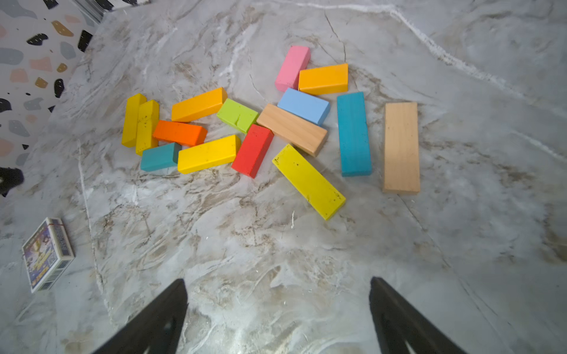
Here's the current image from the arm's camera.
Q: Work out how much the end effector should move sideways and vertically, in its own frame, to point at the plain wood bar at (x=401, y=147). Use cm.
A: The gripper should go 11.8 centimetres right and 2.5 centimetres up.
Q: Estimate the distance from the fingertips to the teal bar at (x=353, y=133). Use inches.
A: About 6.7 inches.
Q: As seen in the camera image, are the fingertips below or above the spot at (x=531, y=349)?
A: The fingertips appear above the spot at (x=531, y=349) in the camera image.
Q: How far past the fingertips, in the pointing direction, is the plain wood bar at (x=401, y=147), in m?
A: It's 0.124 metres.
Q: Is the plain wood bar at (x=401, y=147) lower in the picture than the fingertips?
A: No.
